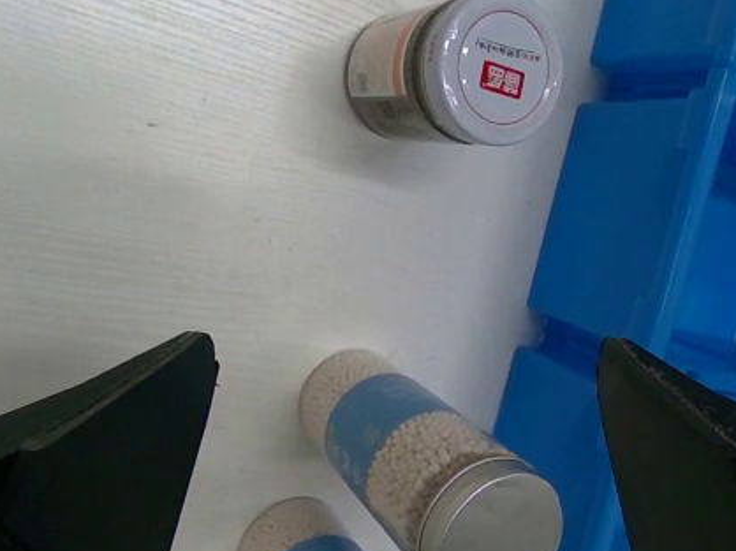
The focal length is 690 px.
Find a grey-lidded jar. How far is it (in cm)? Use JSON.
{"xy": [462, 504], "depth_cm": 24.2}
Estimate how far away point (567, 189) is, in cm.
40.7
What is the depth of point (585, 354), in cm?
39.5
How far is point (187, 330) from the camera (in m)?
0.330
